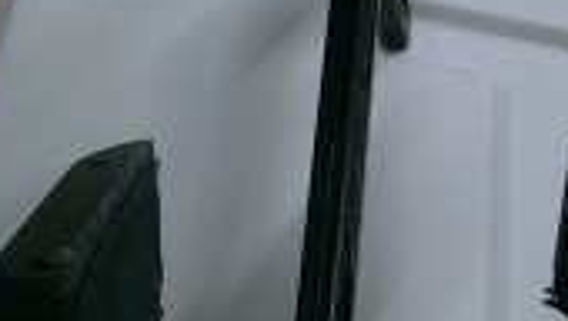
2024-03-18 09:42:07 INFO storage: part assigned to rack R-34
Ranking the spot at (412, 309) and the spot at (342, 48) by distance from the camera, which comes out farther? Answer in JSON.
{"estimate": "spot at (412, 309)"}
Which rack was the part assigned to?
The part was assigned to rack R-34.
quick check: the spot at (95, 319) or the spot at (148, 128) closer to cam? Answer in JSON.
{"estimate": "spot at (95, 319)"}
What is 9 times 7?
It's 63.
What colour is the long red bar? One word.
Black
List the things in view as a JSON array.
["dark gripper finger at lower left", "long black bar", "small dark rounded piece at the top", "pale panel", "dark edge at right"]
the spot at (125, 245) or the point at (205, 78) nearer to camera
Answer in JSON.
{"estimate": "spot at (125, 245)"}
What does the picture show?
A long black bar stands out against a pale panel-like surface, with dark gripper parts at the edges.
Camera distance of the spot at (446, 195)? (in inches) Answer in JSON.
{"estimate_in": 6.4}
